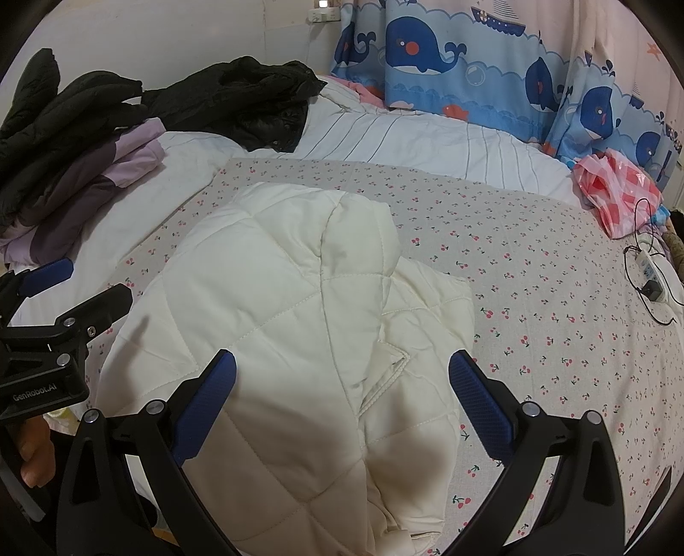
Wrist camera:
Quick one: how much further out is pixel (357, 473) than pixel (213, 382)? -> 29 mm.
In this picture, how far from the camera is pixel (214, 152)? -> 528 mm.
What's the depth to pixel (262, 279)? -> 173 mm.
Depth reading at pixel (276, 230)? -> 202 mm.
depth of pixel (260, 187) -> 249 mm.
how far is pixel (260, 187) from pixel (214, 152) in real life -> 413 mm.
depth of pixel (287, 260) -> 188 mm.
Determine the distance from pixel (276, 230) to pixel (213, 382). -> 139 mm.
